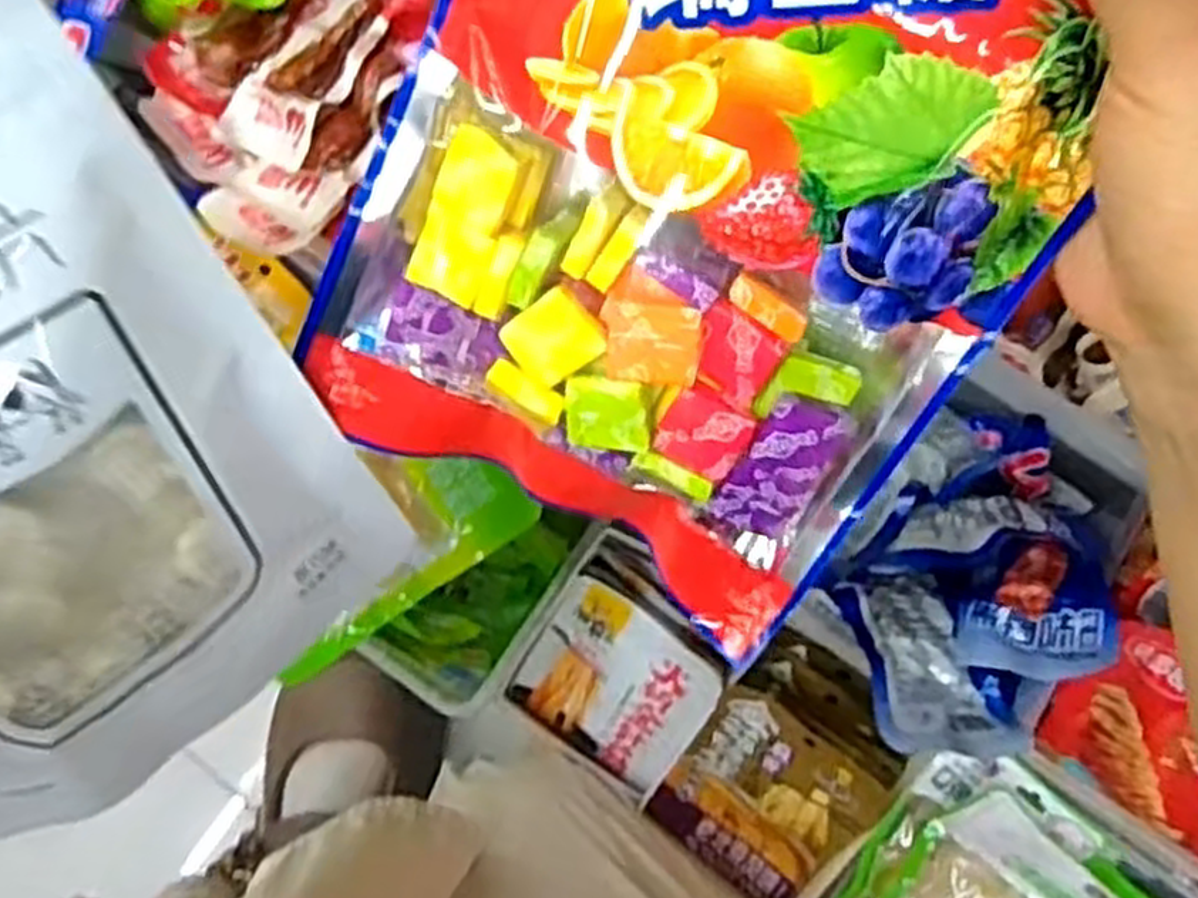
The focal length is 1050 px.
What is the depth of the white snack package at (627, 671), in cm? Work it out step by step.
Endpoints: (543, 627), (696, 740)
True span ≈ 10.8 cm
Span in pixels = √((696 - 543)² + (740 - 627)²) = 190 px
Depth = focal length × true span / span in pixels = 1050 × 10.8 / 190 = 59.7 cm
